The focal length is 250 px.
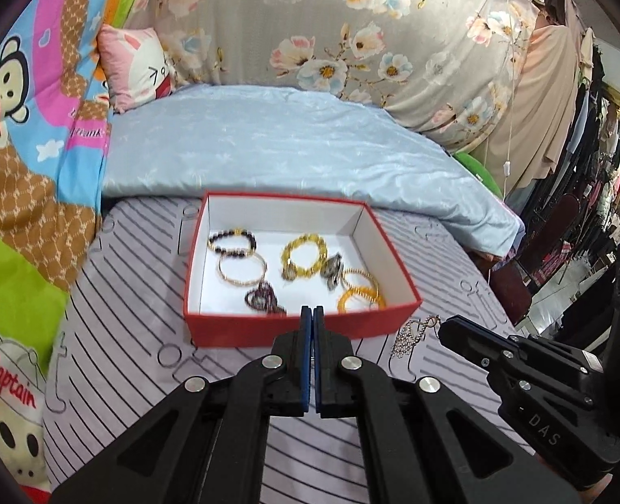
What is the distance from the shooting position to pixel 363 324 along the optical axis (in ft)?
0.779

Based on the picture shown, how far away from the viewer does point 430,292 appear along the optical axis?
346 mm

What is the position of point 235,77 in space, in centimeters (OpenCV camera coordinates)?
(-32.8, -76.2, 86.8)

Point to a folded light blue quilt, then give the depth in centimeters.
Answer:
[292,146], 54.0 centimeters

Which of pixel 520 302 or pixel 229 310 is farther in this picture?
pixel 520 302

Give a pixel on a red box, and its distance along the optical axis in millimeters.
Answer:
[248, 330], 204 millimeters

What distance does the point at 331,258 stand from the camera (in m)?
0.333

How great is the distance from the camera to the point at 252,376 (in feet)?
0.234

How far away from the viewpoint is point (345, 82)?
3.170ft

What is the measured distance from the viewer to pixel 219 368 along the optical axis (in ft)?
0.693

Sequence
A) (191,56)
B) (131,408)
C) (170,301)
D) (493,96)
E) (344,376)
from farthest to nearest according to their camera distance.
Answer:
(493,96) > (191,56) > (170,301) > (131,408) > (344,376)

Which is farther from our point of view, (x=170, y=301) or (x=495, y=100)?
(x=495, y=100)

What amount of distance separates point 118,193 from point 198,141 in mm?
213

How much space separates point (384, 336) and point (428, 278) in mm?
146

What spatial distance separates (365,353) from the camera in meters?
0.257

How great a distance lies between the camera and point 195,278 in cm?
23.2

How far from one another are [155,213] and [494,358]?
1.421 feet

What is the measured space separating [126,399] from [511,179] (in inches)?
66.27

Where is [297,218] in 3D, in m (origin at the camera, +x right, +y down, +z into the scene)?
(-0.018, -0.048, 0.359)

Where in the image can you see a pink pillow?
(137,65)
